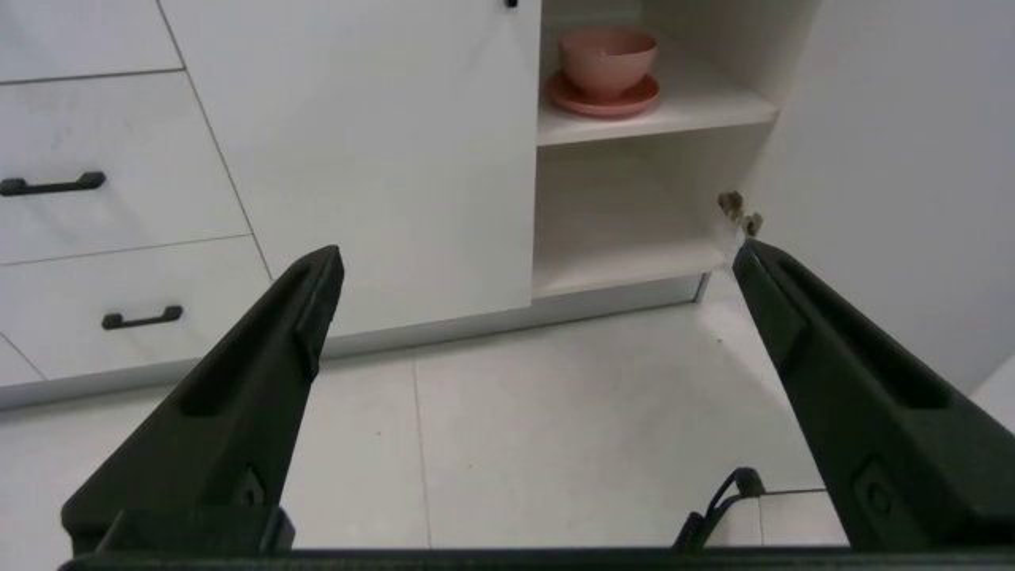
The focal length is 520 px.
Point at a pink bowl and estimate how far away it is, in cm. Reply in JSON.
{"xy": [608, 68], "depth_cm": 72.4}
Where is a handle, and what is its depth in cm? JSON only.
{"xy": [97, 176], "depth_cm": 59.8}
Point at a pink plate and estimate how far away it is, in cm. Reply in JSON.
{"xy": [636, 100], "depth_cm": 74.4}
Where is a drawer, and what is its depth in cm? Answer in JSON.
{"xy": [206, 276], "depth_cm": 71.8}
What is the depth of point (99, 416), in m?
0.849
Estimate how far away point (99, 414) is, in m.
0.851
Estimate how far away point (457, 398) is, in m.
0.864
